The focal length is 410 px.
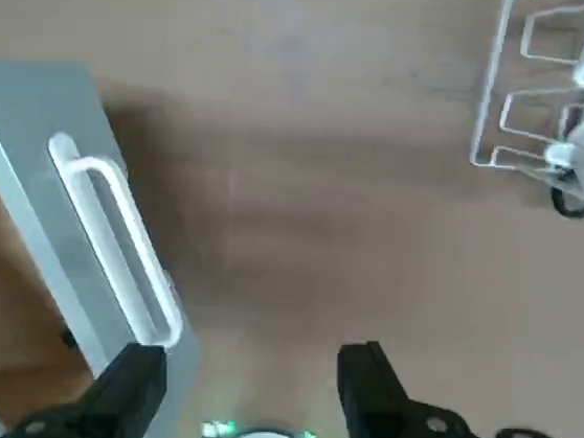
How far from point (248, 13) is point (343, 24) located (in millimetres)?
115

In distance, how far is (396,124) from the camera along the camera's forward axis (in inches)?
20.80

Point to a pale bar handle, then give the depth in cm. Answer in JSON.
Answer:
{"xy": [117, 241], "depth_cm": 32.0}

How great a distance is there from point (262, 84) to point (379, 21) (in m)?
0.159

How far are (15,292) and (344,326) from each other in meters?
0.446

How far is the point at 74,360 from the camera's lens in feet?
1.440

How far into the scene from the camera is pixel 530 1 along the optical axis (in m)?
0.476

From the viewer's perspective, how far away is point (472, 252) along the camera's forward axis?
58.9 centimetres

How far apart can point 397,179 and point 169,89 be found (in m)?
0.323

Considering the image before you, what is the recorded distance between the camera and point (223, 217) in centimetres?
57.7

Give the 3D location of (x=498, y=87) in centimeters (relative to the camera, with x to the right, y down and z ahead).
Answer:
(25.7, -16.4, 51.0)

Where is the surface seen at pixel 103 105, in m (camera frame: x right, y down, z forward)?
(-0.248, -0.150, 0.524)

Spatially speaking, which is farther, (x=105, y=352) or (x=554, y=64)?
(x=554, y=64)

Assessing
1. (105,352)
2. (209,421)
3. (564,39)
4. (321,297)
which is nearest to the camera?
(105,352)

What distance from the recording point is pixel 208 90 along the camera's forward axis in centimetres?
51.7

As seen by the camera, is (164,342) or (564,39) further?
(564,39)

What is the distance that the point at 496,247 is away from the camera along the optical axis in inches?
23.05

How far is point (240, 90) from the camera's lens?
51.6cm
